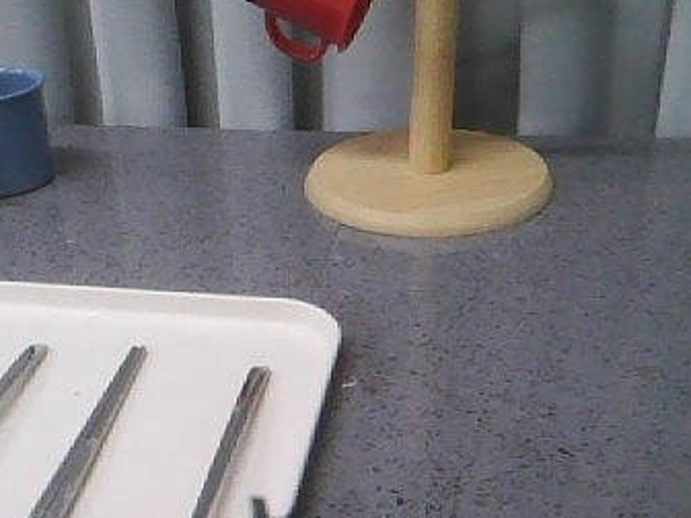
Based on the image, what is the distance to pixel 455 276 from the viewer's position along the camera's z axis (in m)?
0.539

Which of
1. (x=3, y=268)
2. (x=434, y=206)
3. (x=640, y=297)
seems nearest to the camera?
(x=640, y=297)

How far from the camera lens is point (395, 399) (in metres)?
0.439

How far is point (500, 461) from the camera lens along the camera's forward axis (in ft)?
1.316

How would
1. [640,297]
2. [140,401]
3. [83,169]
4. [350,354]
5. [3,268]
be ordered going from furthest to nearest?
[83,169] → [3,268] → [640,297] → [350,354] → [140,401]

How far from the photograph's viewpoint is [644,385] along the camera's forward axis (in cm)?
44.8

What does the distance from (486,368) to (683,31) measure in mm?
337

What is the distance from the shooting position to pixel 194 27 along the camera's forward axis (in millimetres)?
760

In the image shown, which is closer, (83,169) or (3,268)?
(3,268)

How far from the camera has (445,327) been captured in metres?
0.492

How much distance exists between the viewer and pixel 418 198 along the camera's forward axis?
0.602m

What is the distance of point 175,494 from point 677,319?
0.841ft

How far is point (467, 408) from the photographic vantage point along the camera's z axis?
433 millimetres

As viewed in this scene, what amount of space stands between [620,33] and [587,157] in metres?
0.090

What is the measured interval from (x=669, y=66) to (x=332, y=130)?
0.225 meters

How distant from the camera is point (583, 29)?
695mm

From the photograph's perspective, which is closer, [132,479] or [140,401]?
[132,479]

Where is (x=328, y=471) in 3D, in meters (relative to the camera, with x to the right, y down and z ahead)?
(-0.007, 0.083, 0.394)

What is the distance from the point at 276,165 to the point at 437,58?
0.441 feet

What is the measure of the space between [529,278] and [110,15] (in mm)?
381

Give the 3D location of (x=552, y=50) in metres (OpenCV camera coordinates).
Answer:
(0.135, -0.137, 0.704)

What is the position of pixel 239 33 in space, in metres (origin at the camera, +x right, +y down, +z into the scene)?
(-0.077, -0.162, 0.739)

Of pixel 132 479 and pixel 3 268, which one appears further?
pixel 3 268
